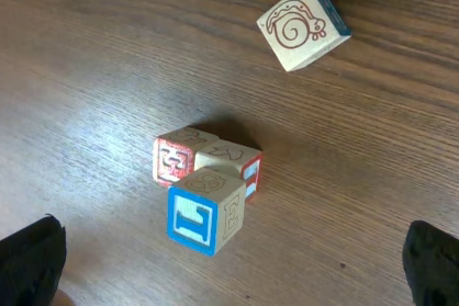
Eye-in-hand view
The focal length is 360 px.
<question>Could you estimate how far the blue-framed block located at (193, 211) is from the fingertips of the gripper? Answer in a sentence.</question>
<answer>The straight-line distance between the gripper tips and the blue-framed block located at (193, 211) is 0.085 metres.</answer>
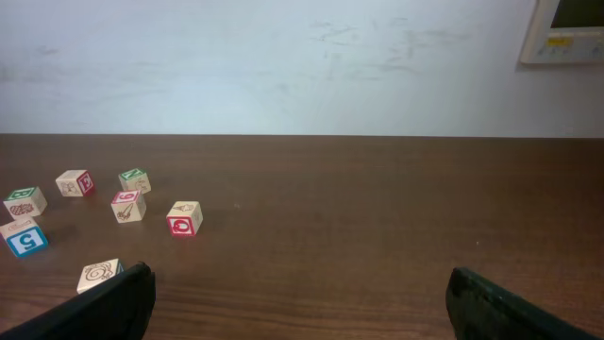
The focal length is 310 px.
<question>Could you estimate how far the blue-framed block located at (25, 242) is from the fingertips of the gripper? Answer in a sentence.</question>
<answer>The straight-line distance between the gripper tips and the blue-framed block located at (25, 242) is 0.403 metres.</answer>
